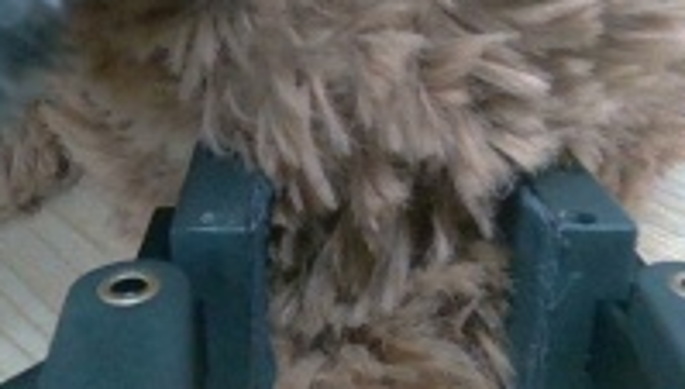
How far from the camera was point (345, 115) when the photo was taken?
0.262 ft

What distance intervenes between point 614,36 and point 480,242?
0.027 m

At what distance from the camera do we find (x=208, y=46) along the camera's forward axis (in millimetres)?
81

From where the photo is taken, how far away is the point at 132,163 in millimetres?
93

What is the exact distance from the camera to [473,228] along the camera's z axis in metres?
0.086

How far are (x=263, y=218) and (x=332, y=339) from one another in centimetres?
1.8

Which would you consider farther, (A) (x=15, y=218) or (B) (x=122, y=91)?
(A) (x=15, y=218)

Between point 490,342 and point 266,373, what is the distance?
0.086 feet

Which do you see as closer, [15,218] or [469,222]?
[469,222]

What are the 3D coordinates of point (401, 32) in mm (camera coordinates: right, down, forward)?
(6, -17, 77)

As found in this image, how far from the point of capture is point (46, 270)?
0.552ft

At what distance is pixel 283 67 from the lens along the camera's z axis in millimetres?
79

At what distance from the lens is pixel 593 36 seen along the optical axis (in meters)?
0.080

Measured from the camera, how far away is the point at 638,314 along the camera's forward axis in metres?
0.072

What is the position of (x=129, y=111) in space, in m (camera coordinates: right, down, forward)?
(-0.026, -0.010, 0.090)

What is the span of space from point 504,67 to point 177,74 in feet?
0.119

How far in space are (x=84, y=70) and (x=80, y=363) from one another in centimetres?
4.2

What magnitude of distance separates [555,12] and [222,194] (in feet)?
0.131

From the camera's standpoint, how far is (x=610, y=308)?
0.077 m

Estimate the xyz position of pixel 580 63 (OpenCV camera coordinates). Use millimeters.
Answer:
(26, -14, 82)
